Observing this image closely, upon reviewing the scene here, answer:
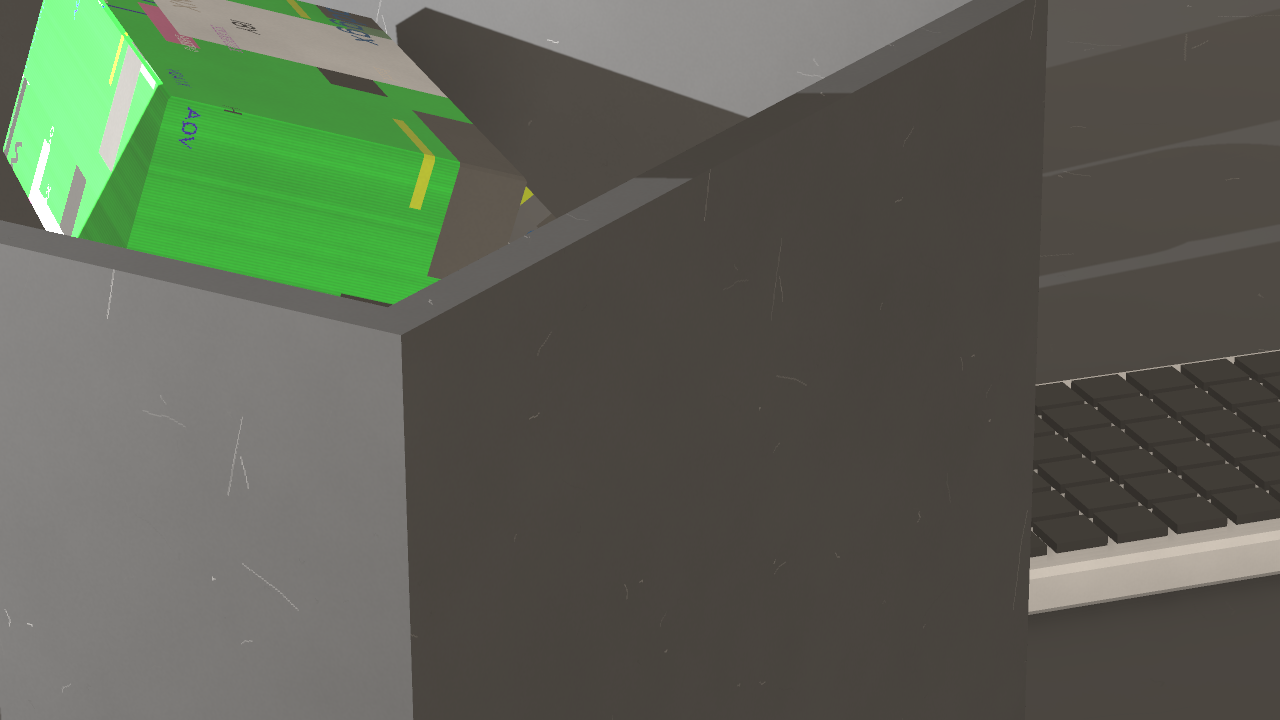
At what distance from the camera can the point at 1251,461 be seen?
116.3 centimetres

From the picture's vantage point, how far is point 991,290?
0.914m

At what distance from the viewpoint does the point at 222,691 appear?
0.757 m

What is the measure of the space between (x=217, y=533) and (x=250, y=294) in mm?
50

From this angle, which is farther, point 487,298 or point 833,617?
point 833,617

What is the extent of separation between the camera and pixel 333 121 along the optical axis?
0.863 metres

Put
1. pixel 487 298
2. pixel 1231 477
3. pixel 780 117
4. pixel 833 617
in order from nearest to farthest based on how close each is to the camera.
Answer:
1. pixel 487 298
2. pixel 780 117
3. pixel 833 617
4. pixel 1231 477

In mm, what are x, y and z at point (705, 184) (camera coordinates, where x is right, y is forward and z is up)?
(13, 788, 35)

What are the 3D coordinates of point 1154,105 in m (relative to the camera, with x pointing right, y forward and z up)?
(0.202, 1.537, 0.100)

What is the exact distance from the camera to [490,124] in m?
0.996

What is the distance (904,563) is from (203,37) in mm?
203

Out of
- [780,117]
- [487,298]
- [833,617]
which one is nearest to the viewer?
[487,298]

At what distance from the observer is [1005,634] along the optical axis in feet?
3.144

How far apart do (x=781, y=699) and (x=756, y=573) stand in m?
0.037

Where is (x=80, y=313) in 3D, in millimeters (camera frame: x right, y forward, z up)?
(-107, 745, 9)

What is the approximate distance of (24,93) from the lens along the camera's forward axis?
97.2 cm

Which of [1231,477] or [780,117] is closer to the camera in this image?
[780,117]

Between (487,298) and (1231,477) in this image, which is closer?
(487,298)

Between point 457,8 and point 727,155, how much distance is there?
209 millimetres

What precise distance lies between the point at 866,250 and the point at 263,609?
0.587 feet

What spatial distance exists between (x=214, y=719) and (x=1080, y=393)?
51.1 centimetres

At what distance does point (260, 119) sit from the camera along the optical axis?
845 millimetres

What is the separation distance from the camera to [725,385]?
812 mm
